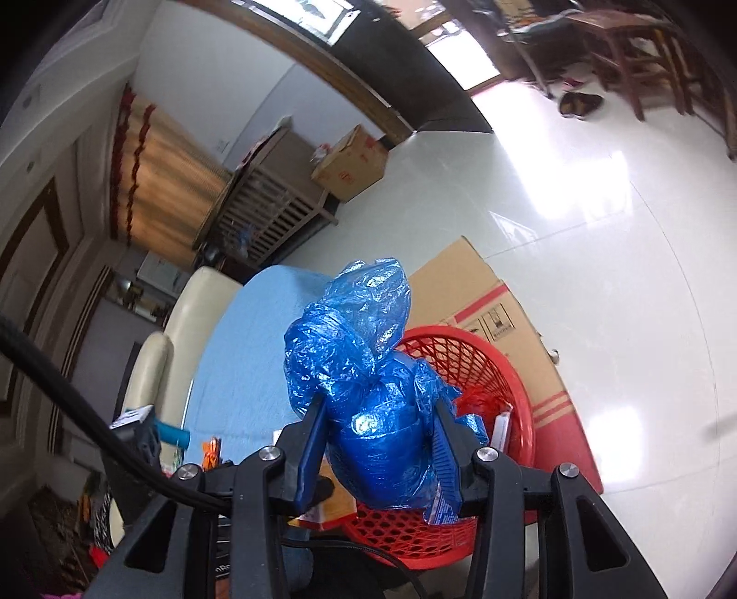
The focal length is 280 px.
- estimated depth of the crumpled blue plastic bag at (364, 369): 11 cm
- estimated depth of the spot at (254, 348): 50 cm
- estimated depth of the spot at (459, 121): 134 cm
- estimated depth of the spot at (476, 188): 115 cm
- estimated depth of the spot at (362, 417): 10 cm
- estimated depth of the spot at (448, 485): 7 cm
